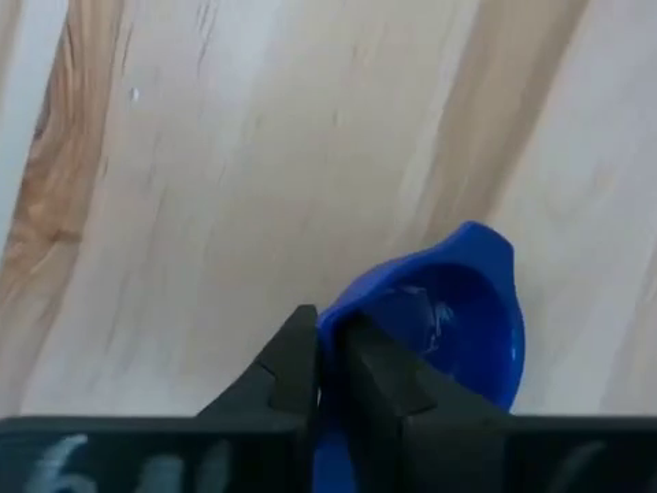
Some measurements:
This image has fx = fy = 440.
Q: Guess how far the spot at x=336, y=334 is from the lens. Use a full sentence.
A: The depth of the spot at x=336, y=334 is 9.3 cm.
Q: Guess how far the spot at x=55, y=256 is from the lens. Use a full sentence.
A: The depth of the spot at x=55, y=256 is 10.0 cm.
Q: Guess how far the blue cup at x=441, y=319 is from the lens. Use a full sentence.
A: The depth of the blue cup at x=441, y=319 is 11.8 cm.
